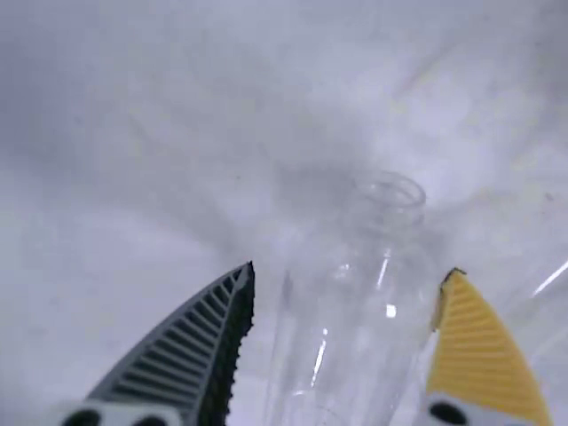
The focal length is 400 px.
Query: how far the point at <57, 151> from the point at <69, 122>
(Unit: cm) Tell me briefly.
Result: Approximately 1.0cm.
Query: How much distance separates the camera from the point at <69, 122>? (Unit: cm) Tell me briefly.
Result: Estimated at 11.3cm.
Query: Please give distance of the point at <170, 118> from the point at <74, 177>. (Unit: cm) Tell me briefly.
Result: Roughly 3.7cm in a straight line.
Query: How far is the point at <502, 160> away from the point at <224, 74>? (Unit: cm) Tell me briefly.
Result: Straight line: 8.1cm.
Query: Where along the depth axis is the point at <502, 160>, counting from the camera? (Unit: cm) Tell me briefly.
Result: 11.5cm or so.
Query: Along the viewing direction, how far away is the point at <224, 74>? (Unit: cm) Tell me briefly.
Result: Maybe 10.5cm.
